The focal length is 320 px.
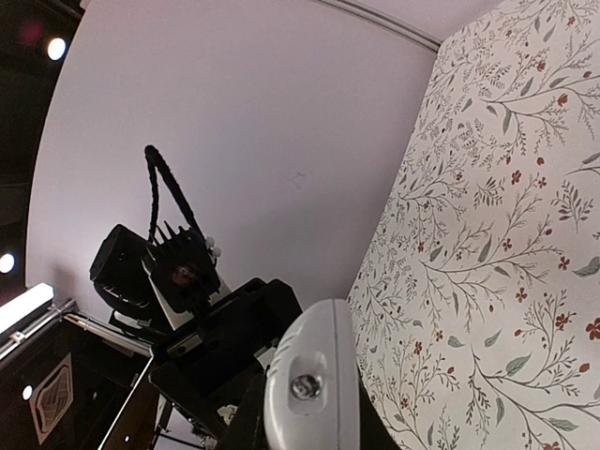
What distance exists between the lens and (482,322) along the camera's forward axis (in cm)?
28.8

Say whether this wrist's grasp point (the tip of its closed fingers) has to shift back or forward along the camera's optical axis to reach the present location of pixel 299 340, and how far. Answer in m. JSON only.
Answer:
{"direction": "back", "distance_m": 0.031}

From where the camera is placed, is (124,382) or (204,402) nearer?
(204,402)

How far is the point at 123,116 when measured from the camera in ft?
2.224

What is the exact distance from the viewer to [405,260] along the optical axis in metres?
0.521

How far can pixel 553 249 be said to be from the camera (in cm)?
22.4

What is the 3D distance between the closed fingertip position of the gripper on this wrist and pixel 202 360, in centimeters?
13.5

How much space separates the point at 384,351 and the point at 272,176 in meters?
0.453

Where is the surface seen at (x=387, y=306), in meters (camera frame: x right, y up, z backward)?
(0.148, -0.141, -0.525)

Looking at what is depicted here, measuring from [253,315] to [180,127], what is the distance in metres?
0.617

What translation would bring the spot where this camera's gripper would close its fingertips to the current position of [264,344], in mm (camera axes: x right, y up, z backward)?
(-28, -36, -130)

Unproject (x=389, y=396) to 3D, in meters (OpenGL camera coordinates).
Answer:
(0.126, -0.247, -0.404)

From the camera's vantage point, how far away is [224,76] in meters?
0.678

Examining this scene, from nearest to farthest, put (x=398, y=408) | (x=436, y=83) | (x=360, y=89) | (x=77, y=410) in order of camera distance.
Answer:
(x=398, y=408)
(x=436, y=83)
(x=360, y=89)
(x=77, y=410)

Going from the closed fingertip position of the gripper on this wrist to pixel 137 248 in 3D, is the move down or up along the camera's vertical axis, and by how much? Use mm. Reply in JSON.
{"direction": "up", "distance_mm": 32}

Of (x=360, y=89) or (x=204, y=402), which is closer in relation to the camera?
(x=204, y=402)

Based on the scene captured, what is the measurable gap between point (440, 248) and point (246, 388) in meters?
0.330

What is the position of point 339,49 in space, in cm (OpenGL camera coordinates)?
(9.1, 41.4, -67.9)

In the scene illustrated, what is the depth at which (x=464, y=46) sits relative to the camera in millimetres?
504

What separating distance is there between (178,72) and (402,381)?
0.771 m

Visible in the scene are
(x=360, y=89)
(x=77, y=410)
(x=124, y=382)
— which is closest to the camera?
(x=360, y=89)

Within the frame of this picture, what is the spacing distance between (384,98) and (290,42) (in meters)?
0.261

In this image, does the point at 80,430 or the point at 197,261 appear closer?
the point at 197,261

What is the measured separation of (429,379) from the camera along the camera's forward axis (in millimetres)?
335

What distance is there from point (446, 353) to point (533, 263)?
148mm

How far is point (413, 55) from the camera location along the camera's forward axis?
27.13 inches

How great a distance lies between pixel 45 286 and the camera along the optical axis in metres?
0.676
